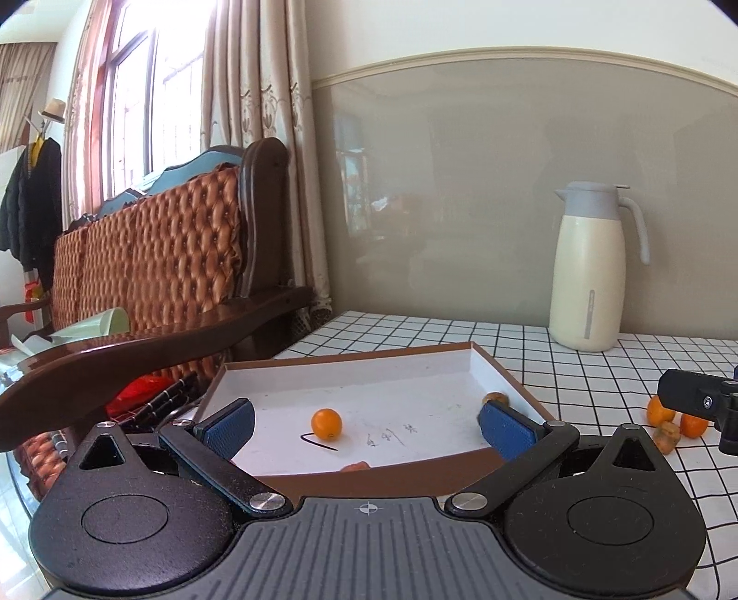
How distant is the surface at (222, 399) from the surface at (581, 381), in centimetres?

46.2 cm.

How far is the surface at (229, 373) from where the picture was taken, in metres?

0.411 m.

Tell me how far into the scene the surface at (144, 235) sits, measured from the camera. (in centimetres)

79.5 cm.

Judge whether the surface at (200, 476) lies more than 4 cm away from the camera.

Yes.

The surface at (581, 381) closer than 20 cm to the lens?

No.

